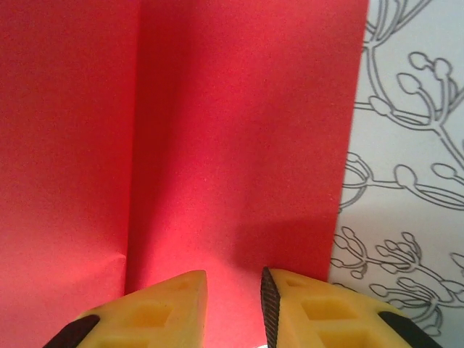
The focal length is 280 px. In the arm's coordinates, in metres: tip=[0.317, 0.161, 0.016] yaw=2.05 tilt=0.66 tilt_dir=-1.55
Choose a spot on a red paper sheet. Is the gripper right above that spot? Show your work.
Red paper sheet: pixel (247, 83)
Spot straight below the gripper: (244, 276)
Gap right in the image ≈ 0.005 m
Gap up in the image ≈ 0.063 m
Image right, in the arm's axes = (cos(yaw), sin(yaw)) = (cos(2.05), sin(2.05)) = (-0.461, 0.887)
Image up, in the arm's axes = (-sin(yaw), cos(yaw)) = (-0.887, -0.461)
Move = gap right × image right + gap up × image up = 0.005 × (-0.461, 0.887) + 0.063 × (-0.887, -0.461) = (-0.058, -0.025) m
Goal = tip + move = (0.317, 0.161) + (-0.058, -0.025) = (0.259, 0.136) m
Length of the move = √((-0.058)² + (-0.025)²) = 0.063 m
Lined up (within 0.02 m)? 0.063 ≥ 0.02, so no
